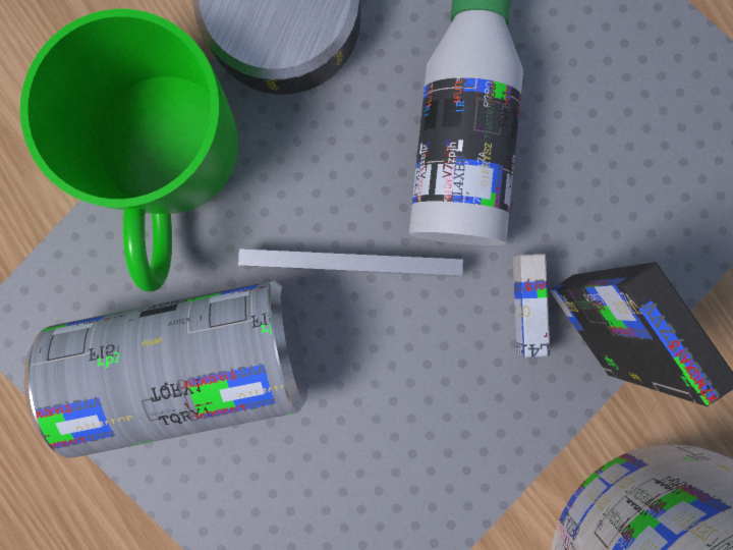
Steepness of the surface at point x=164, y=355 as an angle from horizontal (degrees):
12
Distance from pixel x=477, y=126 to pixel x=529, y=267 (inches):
3.0
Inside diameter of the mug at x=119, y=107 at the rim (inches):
3.2
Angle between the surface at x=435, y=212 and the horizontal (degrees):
34
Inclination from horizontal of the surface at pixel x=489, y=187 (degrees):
26
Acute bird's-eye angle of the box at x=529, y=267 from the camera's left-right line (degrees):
88
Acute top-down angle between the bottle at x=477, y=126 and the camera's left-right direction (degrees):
84
